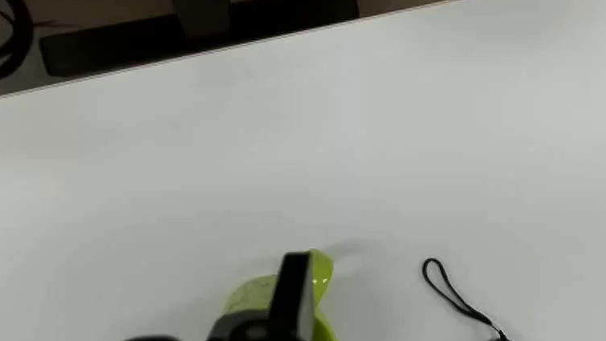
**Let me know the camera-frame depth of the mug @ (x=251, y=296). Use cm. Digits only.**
45.6

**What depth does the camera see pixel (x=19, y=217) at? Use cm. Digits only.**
48.5

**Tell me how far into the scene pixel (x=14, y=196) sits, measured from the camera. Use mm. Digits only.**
484

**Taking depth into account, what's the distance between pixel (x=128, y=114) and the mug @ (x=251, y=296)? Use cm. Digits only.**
17.7

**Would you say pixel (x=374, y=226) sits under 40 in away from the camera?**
yes

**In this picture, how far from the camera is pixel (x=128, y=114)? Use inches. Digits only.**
19.4

